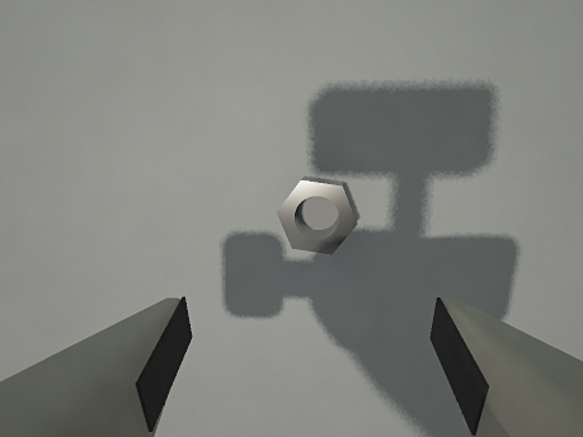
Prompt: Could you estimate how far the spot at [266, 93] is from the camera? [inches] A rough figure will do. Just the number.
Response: 6

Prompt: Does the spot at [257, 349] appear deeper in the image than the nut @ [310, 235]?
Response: Yes.

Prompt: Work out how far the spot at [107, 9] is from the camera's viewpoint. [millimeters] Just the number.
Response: 164

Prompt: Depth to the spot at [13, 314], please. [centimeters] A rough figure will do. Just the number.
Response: 21

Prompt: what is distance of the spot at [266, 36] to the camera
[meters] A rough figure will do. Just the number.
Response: 0.16

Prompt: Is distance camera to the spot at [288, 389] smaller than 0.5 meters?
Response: Yes.

